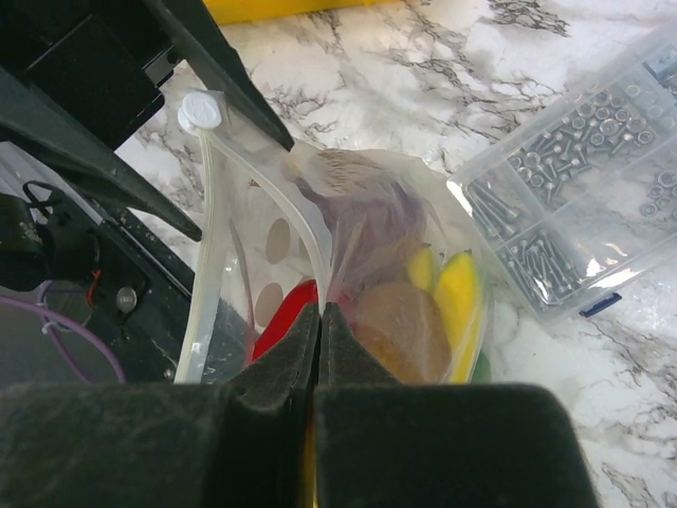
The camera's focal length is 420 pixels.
Nearer to camera: pixel (1, 230), or pixel (657, 192)?
=> pixel (657, 192)
farther from camera: pixel (97, 113) or pixel (63, 218)?
=> pixel (63, 218)
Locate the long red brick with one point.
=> not in frame
the zipper further from lens than pixel (195, 109)
=> yep
